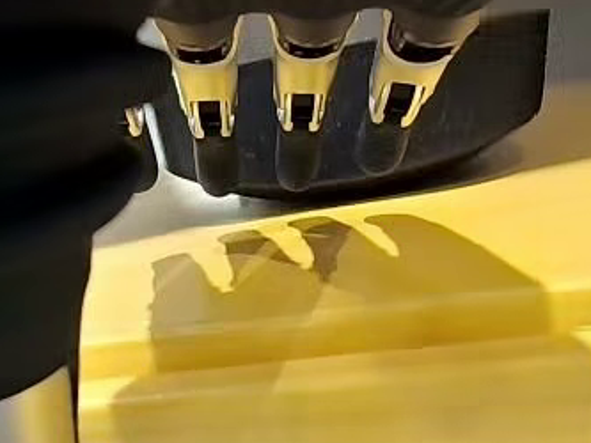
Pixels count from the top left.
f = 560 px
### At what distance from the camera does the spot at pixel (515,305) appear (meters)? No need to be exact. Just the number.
0.09

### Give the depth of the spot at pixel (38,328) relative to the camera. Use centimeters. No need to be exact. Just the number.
6

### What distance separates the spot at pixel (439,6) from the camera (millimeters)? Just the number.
88

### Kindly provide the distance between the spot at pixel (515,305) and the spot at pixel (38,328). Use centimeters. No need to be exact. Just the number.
7

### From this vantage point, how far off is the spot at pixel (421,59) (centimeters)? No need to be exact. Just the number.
13

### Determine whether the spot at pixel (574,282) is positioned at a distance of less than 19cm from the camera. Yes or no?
Yes.

